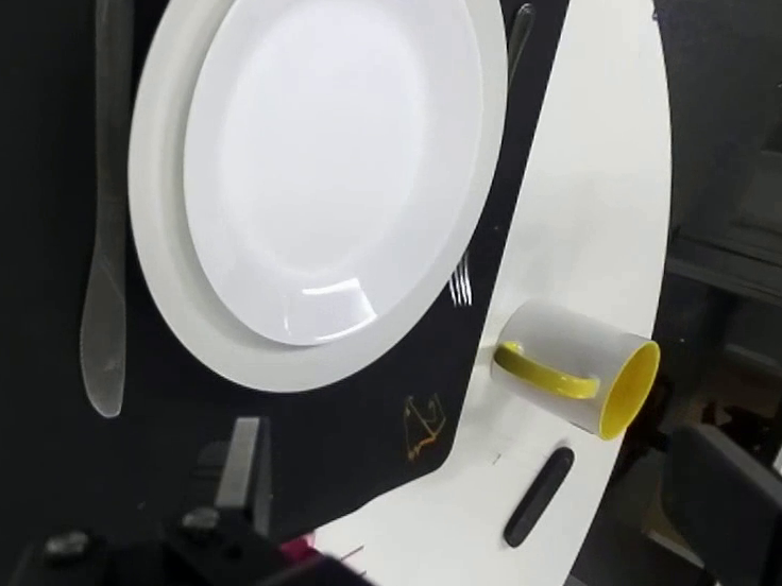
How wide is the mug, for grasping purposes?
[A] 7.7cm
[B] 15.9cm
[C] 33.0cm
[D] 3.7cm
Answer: A
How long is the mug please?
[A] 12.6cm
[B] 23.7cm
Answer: A
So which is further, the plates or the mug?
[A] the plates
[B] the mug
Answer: B
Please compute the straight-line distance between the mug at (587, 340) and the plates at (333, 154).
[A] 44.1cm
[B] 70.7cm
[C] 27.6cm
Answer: C
